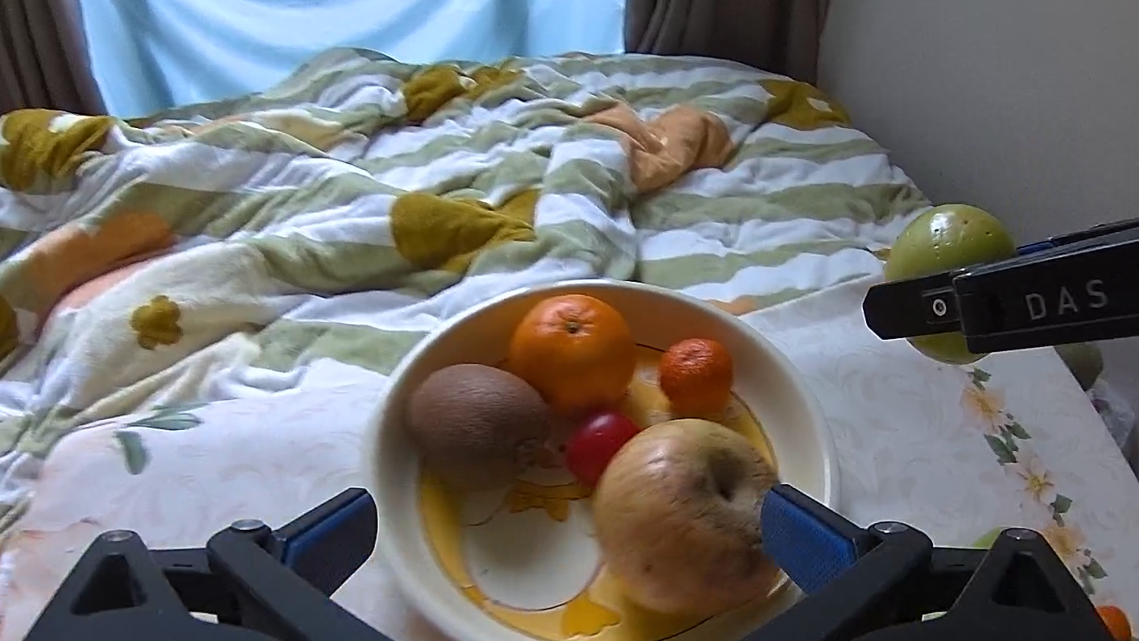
[INFO] the orange at (575, 351) to the cream yellow-centred bowl at (489, 569) straight line: 0.097m
[INFO] the orange at (575, 351) - width: 0.056m
[INFO] sensor-to-small red fruit at (606, 432) distance: 0.247m
[INFO] depth to the orange at (575, 351): 0.255m
[INFO] the cream yellow-centred bowl depth value: 0.229m
